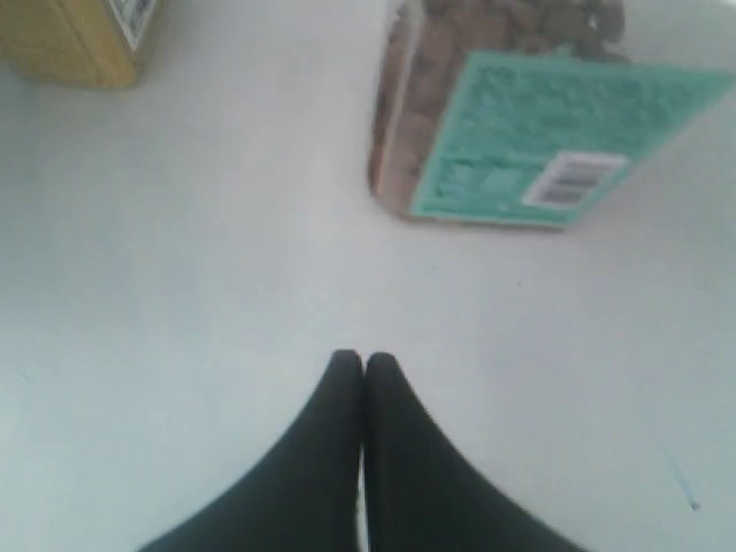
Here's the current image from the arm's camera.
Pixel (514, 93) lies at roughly 152 mm from the camera.
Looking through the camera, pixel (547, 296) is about 231 mm away.
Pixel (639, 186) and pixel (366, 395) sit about 200 mm from each other.
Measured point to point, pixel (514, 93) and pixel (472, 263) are 96 mm apart.
